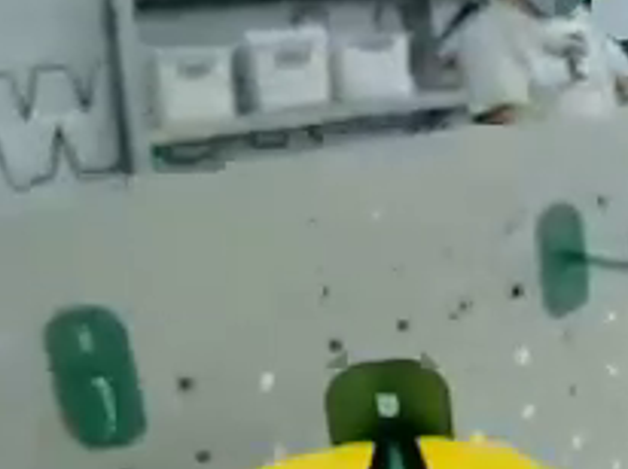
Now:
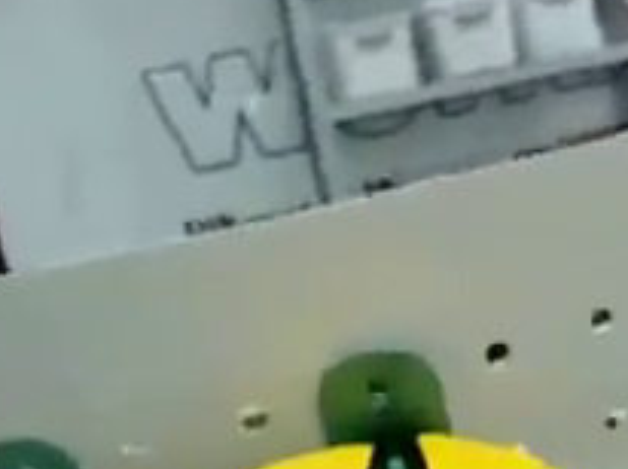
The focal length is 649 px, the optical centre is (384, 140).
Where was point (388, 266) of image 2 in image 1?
[329, 192]
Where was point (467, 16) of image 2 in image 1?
[287, 54]
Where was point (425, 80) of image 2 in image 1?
[240, 111]
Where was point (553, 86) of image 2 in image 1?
[362, 127]
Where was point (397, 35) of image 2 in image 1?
[218, 65]
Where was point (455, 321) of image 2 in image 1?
[365, 229]
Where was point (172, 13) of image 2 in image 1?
[4, 22]
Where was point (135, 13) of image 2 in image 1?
out of view
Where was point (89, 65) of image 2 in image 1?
out of view
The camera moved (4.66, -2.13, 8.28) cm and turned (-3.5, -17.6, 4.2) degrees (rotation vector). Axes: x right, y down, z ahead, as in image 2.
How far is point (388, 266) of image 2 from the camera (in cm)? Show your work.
In image 1: (329, 192)
Lens distortion: small
Without the rotation = (329, 192) rotated by (3.5, 17.6, -4.2) degrees = (533, 149)
Shift in x = 533 - 388 = 145 px
Pixels from centre = 533 - 384 = 149 px
Depth = (focal length · move right - pixels from centre · move ahead) / shift = (649 · 4.66 - 149 · 8.28) / 145 = (3024.34 - 1233.72) / 145 = 1790.62 / 145 = 12.3 cm
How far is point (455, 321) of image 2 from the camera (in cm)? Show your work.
In image 1: (365, 229)
Lens distortion: small
Without the rotation = (365, 229) rotated by (3.5, 17.6, -4.2) degrees = (574, 185)
Shift in y = 185 - 321 = -136 px
Pixels from centre = 185 - 140 = 45 px
Depth = (focal length · move down - pixels from centre · move ahead) / shift = (649 · (-2.13) - 45 · 8.28) / (-136) = (-1382.37 - 372.6) / (-136) = -1754.97 / (-136) = 12.9 cm
